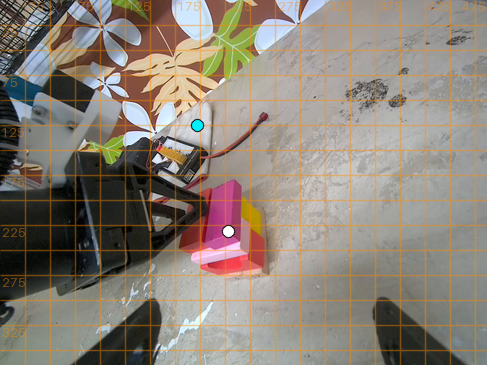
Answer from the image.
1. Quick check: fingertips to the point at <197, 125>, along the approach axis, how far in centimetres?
42.4 centimetres
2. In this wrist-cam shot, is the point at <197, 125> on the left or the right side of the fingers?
Left
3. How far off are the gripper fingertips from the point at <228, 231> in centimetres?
9.5 centimetres
